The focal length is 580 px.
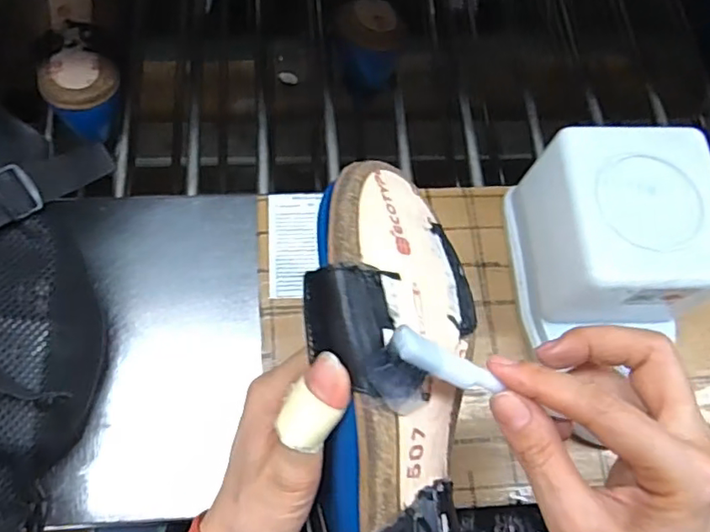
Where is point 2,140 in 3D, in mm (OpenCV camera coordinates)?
(-219, -77, 345)

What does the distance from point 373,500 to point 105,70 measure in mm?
421

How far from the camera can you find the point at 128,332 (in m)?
0.406

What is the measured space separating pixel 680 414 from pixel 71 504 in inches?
13.89

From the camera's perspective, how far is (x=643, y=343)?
241 mm

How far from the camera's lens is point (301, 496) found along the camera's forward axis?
0.238m

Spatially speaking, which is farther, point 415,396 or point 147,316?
point 147,316

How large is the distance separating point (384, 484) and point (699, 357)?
319 mm

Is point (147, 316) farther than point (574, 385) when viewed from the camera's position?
Yes

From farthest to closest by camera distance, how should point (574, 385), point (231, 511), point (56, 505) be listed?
point (56, 505) → point (231, 511) → point (574, 385)

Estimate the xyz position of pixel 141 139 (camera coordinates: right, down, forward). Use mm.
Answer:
(-308, -182, 814)

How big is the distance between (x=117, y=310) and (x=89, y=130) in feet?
0.575

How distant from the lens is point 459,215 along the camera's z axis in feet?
1.527

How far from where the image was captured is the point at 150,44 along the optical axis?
0.842 meters

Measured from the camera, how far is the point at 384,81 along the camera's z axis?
544mm

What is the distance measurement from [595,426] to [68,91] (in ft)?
1.466

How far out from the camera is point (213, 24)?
856 millimetres

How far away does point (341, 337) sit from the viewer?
0.228m

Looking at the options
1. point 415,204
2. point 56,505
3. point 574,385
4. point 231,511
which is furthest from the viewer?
point 56,505

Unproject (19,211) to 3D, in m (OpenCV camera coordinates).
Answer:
(-0.200, -0.032, 0.333)

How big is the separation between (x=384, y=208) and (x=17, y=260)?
0.767 ft

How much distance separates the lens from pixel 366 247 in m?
0.239

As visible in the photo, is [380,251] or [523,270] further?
[523,270]
